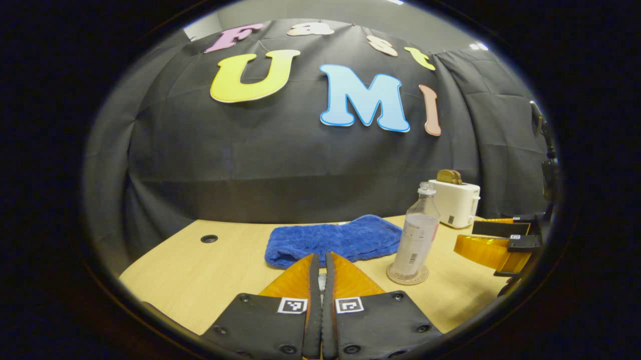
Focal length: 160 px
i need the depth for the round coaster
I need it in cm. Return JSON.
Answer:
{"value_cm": 23.2}
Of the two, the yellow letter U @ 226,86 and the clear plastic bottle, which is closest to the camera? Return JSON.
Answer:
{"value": "clear plastic bottle"}
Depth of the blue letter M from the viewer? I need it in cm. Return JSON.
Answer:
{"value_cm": 51.3}
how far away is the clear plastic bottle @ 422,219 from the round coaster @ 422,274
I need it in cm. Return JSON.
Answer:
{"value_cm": 16.3}
